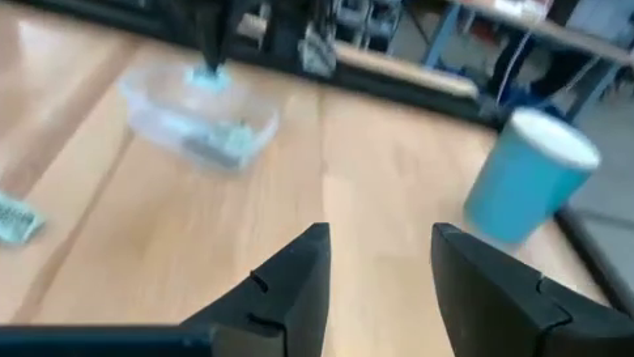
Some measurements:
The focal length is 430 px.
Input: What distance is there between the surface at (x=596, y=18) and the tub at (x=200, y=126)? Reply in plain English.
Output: 239.7 centimeters
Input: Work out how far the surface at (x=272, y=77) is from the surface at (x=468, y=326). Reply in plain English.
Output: It's about 54.2 centimeters.
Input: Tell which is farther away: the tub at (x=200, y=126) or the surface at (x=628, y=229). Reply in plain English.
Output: Farther: the surface at (x=628, y=229)
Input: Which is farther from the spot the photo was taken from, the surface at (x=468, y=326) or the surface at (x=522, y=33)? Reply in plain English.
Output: The surface at (x=522, y=33), I'd say.
